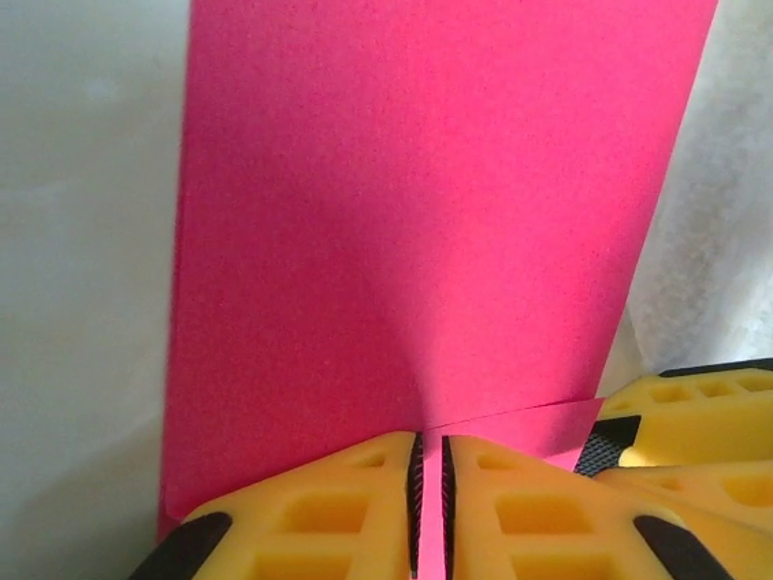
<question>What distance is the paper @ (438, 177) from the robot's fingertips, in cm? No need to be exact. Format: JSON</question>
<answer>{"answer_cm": 5}</answer>
